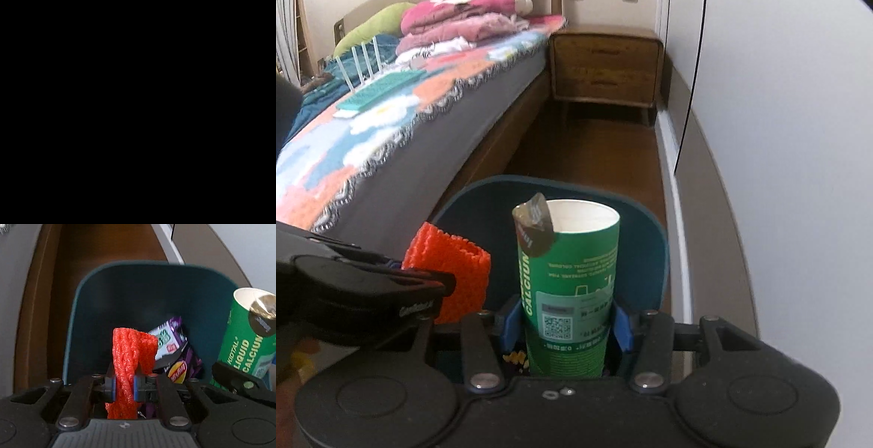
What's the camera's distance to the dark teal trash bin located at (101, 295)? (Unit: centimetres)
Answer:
24.7
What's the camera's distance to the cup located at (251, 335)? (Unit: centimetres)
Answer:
10.8
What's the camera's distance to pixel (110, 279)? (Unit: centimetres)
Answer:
24.0
